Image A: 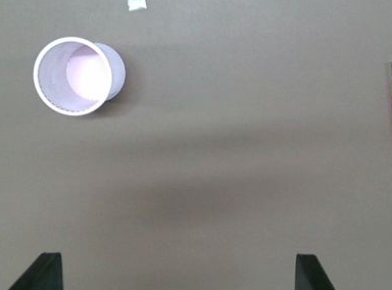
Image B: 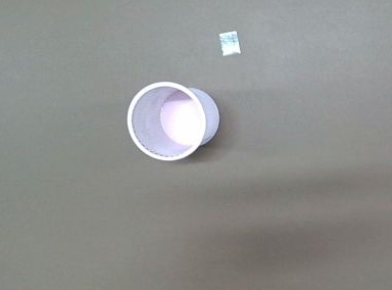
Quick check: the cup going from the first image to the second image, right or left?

right

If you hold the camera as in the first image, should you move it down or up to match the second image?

up

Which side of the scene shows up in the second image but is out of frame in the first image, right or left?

left

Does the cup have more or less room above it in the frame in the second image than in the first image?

more

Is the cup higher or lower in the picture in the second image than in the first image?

lower

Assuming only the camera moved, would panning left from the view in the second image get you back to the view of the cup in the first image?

no

